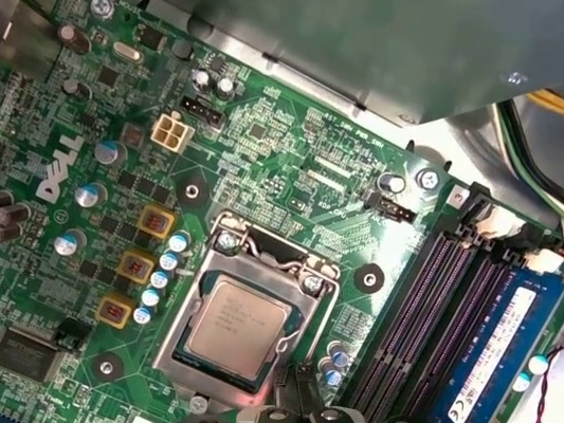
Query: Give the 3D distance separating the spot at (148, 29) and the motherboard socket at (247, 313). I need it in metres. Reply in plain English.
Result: About 0.108m, straight-line.
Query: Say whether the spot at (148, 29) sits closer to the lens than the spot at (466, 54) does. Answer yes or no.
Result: No.
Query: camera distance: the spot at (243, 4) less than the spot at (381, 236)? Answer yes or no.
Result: Yes.
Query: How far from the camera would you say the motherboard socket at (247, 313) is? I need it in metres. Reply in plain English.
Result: Maybe 0.153m.
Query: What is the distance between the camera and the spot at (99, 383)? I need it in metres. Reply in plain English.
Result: I'd say 0.156m.
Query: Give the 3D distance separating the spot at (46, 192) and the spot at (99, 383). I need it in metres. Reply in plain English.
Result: Looks like 0.075m.
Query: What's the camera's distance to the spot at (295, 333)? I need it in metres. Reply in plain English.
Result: 0.156m.
